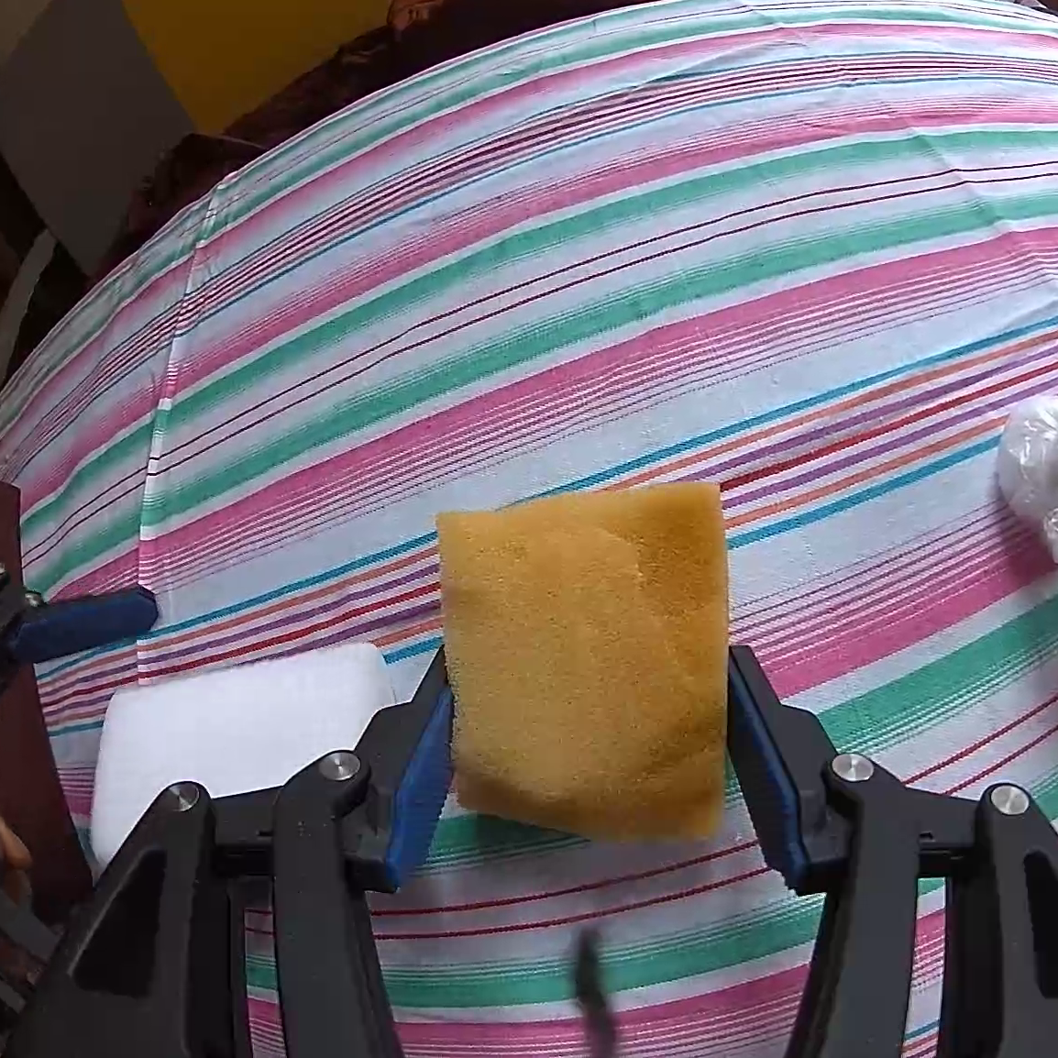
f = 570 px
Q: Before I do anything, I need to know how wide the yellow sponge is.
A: 2.0 inches
